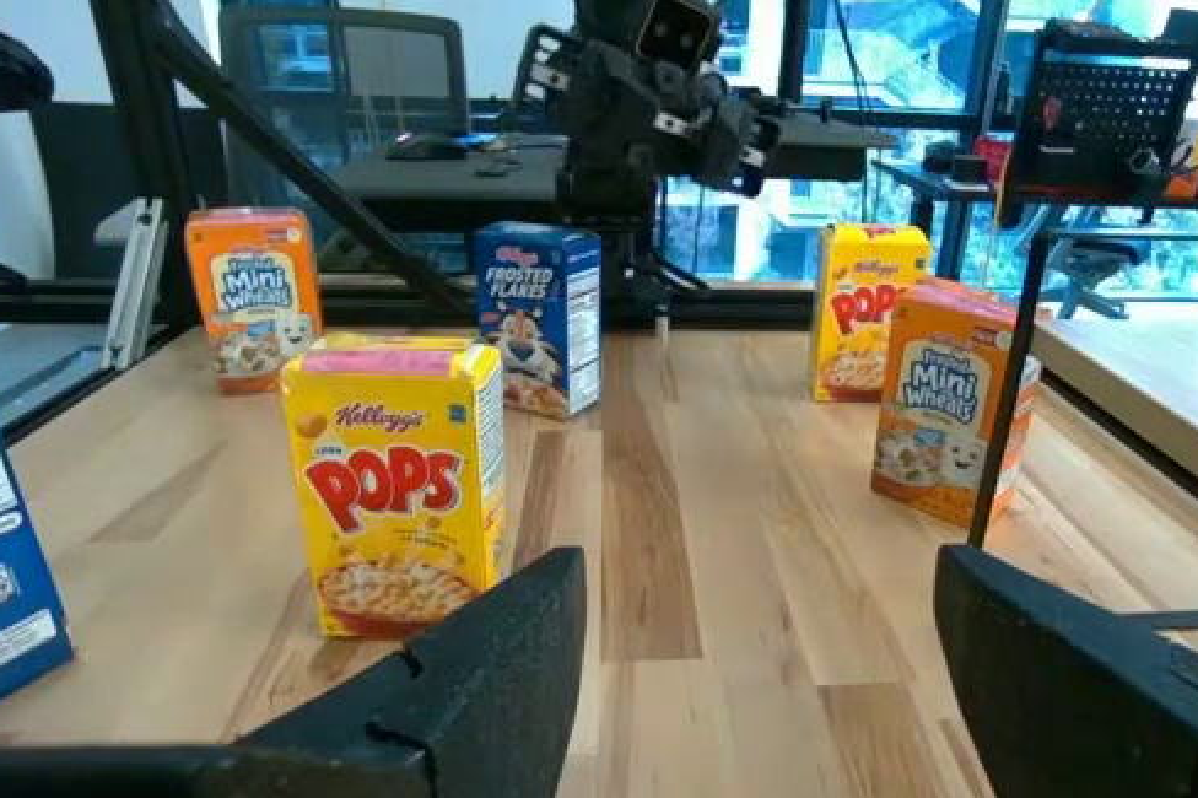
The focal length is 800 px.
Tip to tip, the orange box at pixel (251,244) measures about 12.6 centimetres.
